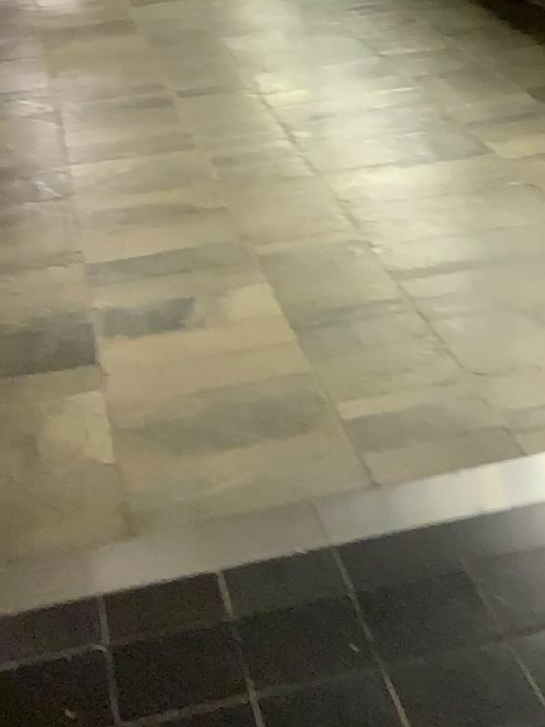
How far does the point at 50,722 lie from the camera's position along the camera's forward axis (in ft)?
7.51

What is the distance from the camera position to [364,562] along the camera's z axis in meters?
2.57

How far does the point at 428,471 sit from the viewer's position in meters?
2.82

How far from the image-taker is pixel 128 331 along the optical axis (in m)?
3.58

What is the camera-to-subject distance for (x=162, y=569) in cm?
262

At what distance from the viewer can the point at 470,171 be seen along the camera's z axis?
443 centimetres

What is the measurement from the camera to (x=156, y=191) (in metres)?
4.52

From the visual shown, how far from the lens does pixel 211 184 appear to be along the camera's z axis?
14.9 ft

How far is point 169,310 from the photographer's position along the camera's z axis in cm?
367
